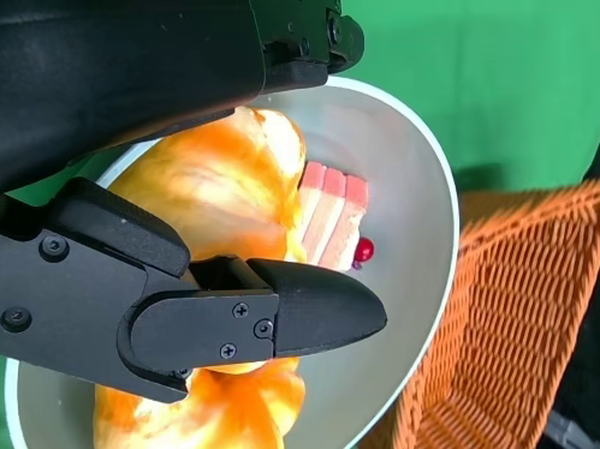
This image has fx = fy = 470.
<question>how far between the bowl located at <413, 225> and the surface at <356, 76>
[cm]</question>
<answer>Looks like 9.7 cm.</answer>
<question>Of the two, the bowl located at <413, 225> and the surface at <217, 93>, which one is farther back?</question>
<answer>The bowl located at <413, 225>, it's more distant.</answer>
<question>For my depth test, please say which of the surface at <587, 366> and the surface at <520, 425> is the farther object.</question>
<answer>The surface at <587, 366> is deeper.</answer>
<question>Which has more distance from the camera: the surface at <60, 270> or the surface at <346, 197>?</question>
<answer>The more distant is the surface at <346, 197>.</answer>
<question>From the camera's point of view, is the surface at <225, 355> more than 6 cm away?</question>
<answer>yep</answer>
